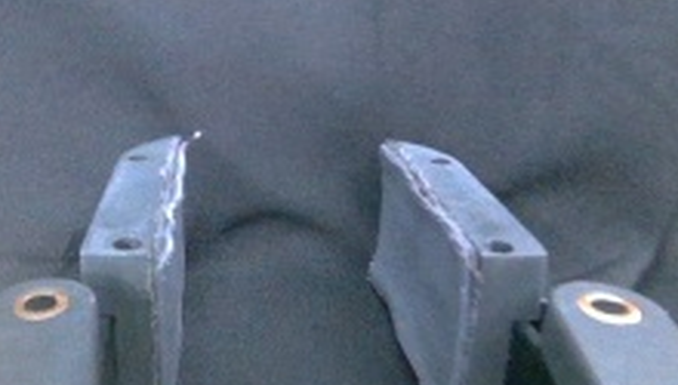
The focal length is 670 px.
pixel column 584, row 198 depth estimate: 5in
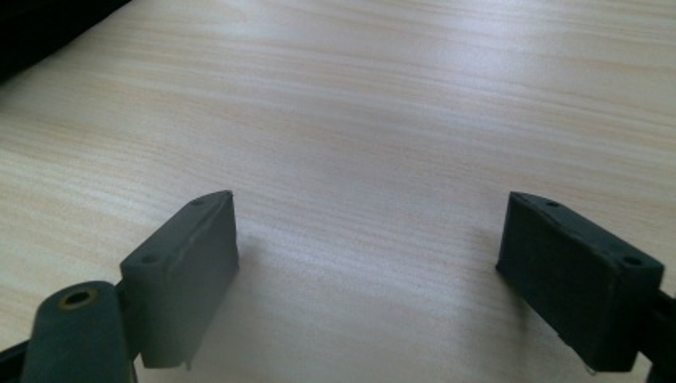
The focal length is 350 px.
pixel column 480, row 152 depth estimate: 5in
